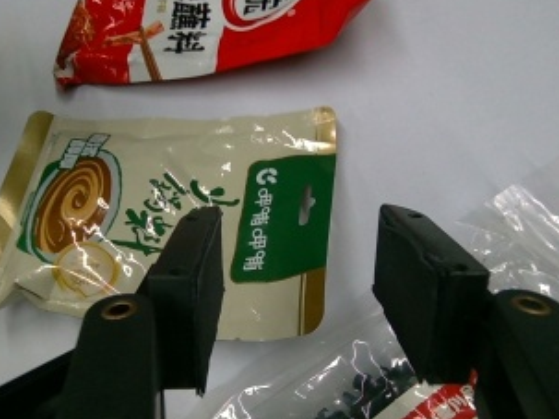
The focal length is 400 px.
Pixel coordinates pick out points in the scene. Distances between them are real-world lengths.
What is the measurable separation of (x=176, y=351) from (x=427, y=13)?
0.27 meters

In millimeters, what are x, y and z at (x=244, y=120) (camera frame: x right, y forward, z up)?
(-21, 234, 52)

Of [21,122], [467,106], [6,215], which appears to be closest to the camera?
[6,215]

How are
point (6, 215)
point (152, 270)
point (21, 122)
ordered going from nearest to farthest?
point (152, 270) → point (6, 215) → point (21, 122)

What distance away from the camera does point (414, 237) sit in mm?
84

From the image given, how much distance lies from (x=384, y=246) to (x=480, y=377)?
34 mm

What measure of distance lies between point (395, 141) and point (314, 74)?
0.07m

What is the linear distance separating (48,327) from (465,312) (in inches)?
7.59

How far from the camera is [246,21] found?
0.859 feet

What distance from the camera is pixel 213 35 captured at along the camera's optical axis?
0.26 metres

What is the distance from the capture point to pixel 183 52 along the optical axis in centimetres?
25.5

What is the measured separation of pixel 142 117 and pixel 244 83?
6.6 centimetres

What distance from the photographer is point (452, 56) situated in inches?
9.57

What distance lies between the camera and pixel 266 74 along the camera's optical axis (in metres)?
0.25

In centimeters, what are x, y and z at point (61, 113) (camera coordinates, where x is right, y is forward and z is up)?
(-14.3, 25.7, 6.3)

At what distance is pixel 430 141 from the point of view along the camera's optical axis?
0.713ft

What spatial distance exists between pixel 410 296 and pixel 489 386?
2.0 centimetres

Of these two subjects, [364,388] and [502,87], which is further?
[502,87]

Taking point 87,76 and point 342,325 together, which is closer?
point 342,325

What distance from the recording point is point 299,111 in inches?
9.01

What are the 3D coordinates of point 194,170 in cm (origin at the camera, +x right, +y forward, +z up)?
(-4.8, 22.3, 2.2)

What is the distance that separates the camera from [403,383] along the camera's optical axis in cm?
15.1

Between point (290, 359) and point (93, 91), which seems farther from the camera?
point (93, 91)
